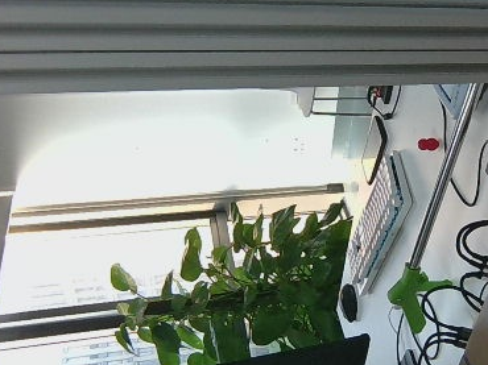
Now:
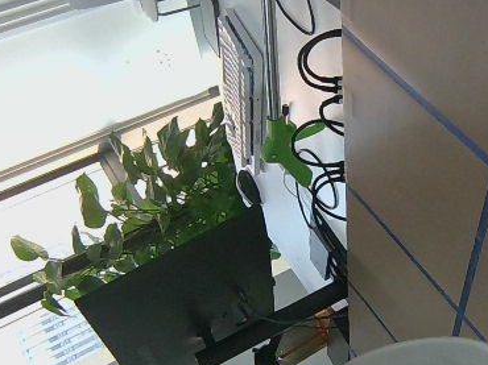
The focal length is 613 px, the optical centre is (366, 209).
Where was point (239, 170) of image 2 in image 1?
[345, 282]
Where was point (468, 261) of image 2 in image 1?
out of view
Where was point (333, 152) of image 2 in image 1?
[453, 315]
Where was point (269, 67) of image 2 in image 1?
[424, 223]
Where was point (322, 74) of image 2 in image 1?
[475, 251]
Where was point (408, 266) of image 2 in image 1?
out of view
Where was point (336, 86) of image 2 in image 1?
[484, 264]
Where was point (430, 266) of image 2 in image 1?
out of view
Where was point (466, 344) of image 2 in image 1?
out of view
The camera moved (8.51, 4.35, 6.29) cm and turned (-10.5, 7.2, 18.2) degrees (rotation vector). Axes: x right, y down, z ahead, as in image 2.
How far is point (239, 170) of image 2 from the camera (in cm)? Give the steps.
Same point in image 1: (345, 282)
Lens distortion: small
With the camera's turn undone = (345, 282) rotated by (10.5, -7.2, -18.2) degrees = (275, 186)
Shift in x = 275 − 239 = 36 px
Pixels from centre = 275 − 366 = -91 px
Depth = (focal length × move right − pixels from centre × move ahead) ÷ shift = (613 × 8.51 − (-91) × 6.29) ÷ 36 = (5216.63 − (-572.39)) ÷ 36 = 5789.02 ÷ 36 = 160.8 cm
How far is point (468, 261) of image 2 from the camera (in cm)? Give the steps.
Same point in image 1: out of view, so can't triangulate
Depth ≈ 62.6 cm
